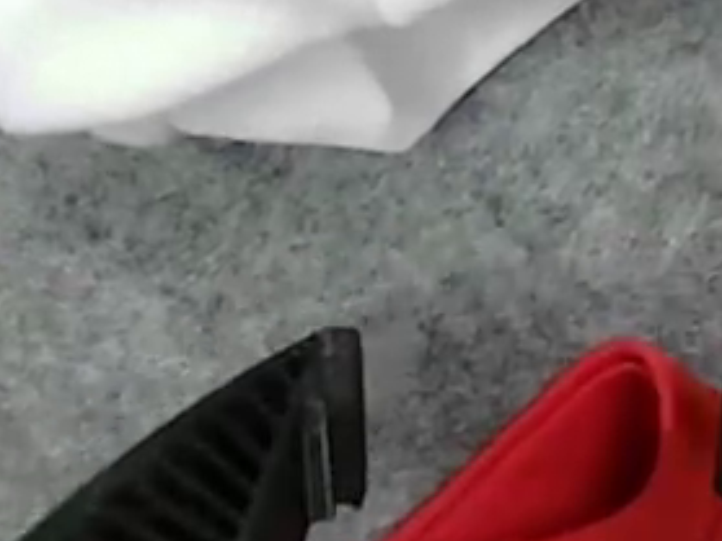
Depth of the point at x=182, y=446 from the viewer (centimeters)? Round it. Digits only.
11
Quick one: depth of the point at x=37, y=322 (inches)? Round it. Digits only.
5
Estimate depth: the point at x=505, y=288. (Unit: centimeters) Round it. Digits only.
14
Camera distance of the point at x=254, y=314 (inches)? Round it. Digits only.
5
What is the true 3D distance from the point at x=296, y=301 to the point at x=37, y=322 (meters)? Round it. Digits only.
0.03
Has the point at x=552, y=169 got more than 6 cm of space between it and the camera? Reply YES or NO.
YES
